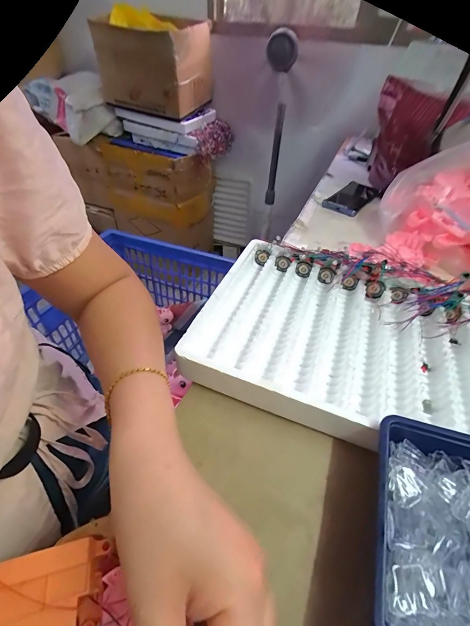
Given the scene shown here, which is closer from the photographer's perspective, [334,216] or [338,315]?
[338,315]

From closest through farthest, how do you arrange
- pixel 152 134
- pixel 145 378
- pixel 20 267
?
pixel 145 378
pixel 20 267
pixel 152 134

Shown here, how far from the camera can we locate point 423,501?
210 millimetres

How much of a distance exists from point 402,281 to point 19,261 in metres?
0.438

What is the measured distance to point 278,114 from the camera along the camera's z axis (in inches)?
43.00

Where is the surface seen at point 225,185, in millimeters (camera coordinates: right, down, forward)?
(-51, -650, 1545)

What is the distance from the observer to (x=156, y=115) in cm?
123.1

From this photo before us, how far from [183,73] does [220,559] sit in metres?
1.378

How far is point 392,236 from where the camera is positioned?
539mm

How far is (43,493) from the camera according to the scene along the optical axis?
0.261 m

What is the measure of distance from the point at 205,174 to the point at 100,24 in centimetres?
59.3

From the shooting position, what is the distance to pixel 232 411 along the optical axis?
30.5 centimetres

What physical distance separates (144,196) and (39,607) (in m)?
1.371

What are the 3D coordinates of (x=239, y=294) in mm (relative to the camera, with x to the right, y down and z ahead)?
(5, -25, 407)

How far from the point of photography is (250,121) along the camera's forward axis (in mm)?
1141

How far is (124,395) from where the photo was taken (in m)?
0.198

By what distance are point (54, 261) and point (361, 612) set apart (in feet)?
1.090

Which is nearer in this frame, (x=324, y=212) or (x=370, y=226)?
(x=370, y=226)

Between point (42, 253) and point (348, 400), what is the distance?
0.287m

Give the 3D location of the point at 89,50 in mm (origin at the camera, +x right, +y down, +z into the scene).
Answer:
(-537, -972, 1117)

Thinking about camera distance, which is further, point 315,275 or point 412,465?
point 315,275

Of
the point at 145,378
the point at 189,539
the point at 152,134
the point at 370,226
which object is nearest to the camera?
the point at 189,539

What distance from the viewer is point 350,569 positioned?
8.62 inches
